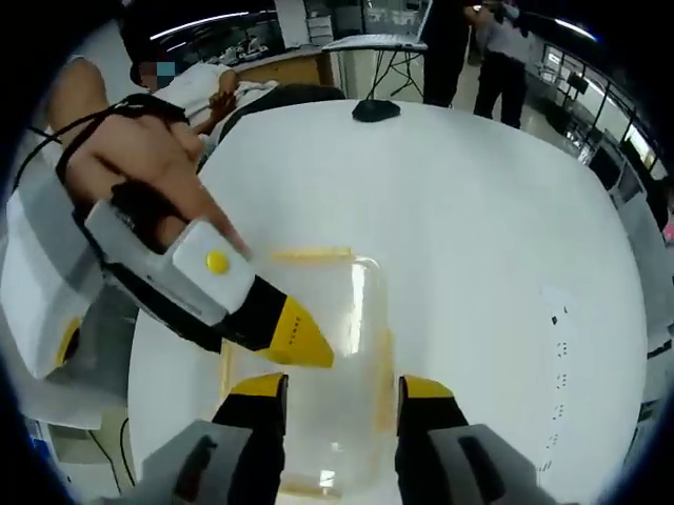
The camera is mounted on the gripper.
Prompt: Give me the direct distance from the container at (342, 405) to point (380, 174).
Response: ~11.3 inches.

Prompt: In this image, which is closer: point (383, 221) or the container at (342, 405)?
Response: The container at (342, 405).

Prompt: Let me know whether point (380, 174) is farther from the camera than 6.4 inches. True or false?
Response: True.

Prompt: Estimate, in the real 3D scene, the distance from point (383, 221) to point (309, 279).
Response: ~4.3 inches.

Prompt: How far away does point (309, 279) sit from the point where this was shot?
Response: ~9.0 inches.

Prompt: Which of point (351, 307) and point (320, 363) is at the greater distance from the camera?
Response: Point (351, 307).

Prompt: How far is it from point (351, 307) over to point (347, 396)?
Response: ~3.4 inches.

